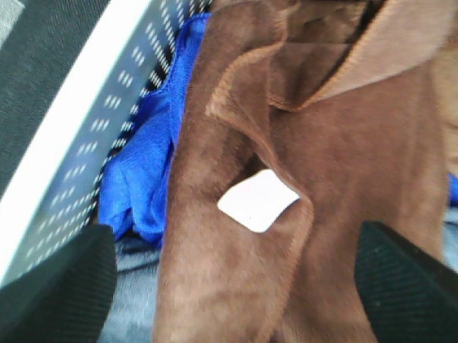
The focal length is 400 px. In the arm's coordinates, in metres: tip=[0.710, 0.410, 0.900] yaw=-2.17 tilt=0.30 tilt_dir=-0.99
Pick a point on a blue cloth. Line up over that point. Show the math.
Blue cloth: at (140, 189)
Spot straight below the gripper: (214, 199)
Error right in the image ~ -0.035 m
Error up in the image ~ 0.004 m
Image right, in the arm's axes = (cos(yaw), sin(yaw)) = (cos(-2.17), sin(-2.17)) = (-0.564, -0.826)
Image up, in the arm's axes = (-sin(yaw), cos(yaw)) = (0.826, -0.564)
Move = error right * image right + error up * image up = -0.035 * (-0.564, -0.826) + 0.004 * (0.826, -0.564) = (0.023, 0.027) m
Target = tip + move = (0.710, 0.410) + (0.023, 0.027) = (0.733, 0.437) m
Distance to move = sqrt(0.023**2 + 0.027**2) = 0.035 m
Already lined up (within 0.02 m)? 0.035 >= 0.02, so no
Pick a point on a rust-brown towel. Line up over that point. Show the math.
Rust-brown towel: at (334, 156)
Spot straight below the gripper: (214, 199)
Error right in the image ~ 0.064 m
Error up in the image ~ 0.020 m
Image right, in the arm's axes = (cos(yaw), sin(yaw)) = (cos(-2.17), sin(-2.17)) = (-0.564, -0.826)
Image up, in the arm's axes = (-sin(yaw), cos(yaw)) = (0.826, -0.564)
Move = error right * image right + error up * image up = 0.064 * (-0.564, -0.826) + 0.020 * (0.826, -0.564) = (-0.020, -0.064) m
Target = tip + move = (0.710, 0.410) + (-0.020, -0.064) = (0.690, 0.346) m
Distance to move = sqrt((-0.020)**2 + (-0.064)**2) = 0.067 m
Already lined up (within 0.02 m)? 0.067 >= 0.02, so no
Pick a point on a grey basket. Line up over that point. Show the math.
Grey basket: at (99, 107)
Spot straight below the gripper: (214, 199)
Error right in the image ~ -0.044 m
Error up in the image ~ 0.043 m
Image right, in the arm's axes = (cos(yaw), sin(yaw)) = (cos(-2.17), sin(-2.17)) = (-0.564, -0.826)
Image up, in the arm's axes = (-sin(yaw), cos(yaw)) = (0.826, -0.564)
Move = error right * image right + error up * image up = -0.044 * (-0.564, -0.826) + 0.043 * (0.826, -0.564) = (0.060, 0.012) m
Target = tip + move = (0.710, 0.410) + (0.060, 0.012) = (0.770, 0.422) m
Distance to move = sqrt(0.060**2 + 0.012**2) = 0.061 m
Already lined up (within 0.02 m)? 0.061 >= 0.02, so no
